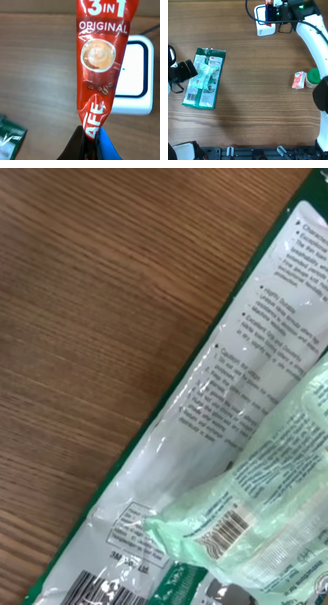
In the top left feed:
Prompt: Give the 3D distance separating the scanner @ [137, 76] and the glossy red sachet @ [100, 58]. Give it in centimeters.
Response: around 15.5 cm

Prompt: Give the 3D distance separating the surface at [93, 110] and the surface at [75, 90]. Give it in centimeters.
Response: around 24.0 cm

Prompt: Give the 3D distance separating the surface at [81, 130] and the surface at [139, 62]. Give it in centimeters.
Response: around 16.2 cm

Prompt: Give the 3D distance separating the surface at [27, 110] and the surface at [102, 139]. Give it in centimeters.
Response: around 30.9 cm

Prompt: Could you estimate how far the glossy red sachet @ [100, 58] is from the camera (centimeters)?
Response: around 7.5 cm

